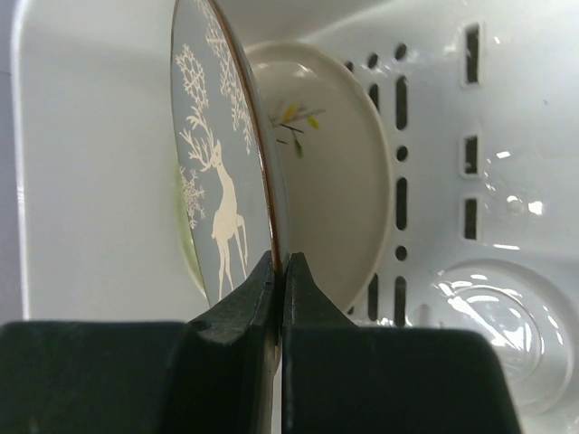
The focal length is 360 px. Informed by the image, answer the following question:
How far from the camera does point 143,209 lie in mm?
309

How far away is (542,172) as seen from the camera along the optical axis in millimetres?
155

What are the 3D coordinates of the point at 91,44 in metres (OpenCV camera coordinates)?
(-0.149, -0.124, 0.256)

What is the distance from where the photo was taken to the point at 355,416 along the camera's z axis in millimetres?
29

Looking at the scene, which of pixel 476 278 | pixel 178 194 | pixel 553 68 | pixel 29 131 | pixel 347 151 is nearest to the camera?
pixel 553 68

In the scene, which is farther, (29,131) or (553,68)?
(29,131)

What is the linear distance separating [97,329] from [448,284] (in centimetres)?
18.3

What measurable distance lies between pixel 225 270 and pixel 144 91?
173mm

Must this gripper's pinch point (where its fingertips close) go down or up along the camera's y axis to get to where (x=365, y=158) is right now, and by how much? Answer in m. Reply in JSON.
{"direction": "up", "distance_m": 0.051}

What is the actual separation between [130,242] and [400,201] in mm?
225

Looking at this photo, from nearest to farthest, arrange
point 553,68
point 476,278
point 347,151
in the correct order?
1. point 553,68
2. point 476,278
3. point 347,151

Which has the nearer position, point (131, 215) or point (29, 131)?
point (29, 131)

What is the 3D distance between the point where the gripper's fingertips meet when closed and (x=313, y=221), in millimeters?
90

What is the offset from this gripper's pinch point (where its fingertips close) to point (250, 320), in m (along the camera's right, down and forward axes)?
(-0.005, 0.005, -0.071)

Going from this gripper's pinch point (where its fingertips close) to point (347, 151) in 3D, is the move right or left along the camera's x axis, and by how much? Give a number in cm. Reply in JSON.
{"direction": "right", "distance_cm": 3.6}

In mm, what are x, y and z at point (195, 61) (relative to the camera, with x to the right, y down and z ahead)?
(-58, -90, 206)

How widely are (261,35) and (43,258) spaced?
225 millimetres

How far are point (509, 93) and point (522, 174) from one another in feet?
0.125

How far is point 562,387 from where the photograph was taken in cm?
15.2

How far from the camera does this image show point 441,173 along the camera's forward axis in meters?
0.186

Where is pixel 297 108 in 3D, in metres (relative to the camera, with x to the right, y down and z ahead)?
(0.001, -0.071, 0.239)

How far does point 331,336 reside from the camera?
3.3 cm

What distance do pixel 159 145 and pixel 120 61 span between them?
0.072 metres

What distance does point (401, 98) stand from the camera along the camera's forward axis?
0.200 metres

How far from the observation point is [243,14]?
0.225 m

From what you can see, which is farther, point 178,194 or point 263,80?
point 178,194

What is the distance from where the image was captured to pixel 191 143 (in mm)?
265
